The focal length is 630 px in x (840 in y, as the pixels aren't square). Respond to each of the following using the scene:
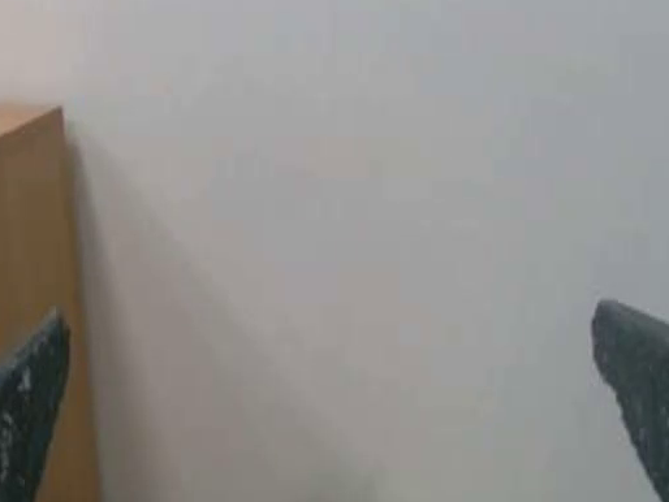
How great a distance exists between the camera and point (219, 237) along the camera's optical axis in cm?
69.6

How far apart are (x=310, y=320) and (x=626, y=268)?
33.9cm

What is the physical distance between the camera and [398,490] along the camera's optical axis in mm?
766

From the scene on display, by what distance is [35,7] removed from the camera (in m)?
0.650

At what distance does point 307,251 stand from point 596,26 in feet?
1.075

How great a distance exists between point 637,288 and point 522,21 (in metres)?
0.249

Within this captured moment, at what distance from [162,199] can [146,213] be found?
0.90 inches

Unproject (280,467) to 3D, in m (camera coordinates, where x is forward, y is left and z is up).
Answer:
(0.762, 0.067, -0.200)

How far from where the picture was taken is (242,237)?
0.696 metres

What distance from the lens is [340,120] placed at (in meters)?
0.664

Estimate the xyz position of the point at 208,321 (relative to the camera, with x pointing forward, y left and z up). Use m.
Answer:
(0.719, 0.146, -0.062)

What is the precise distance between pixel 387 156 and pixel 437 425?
24.7 cm

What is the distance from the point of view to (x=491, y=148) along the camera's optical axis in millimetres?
669

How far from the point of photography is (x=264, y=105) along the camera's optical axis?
2.172ft

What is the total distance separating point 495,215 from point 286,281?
8.99 inches

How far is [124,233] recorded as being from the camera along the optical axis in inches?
27.45

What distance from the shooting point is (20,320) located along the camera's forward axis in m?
0.569

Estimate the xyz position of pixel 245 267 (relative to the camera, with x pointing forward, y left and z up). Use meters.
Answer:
(0.704, 0.101, -0.014)
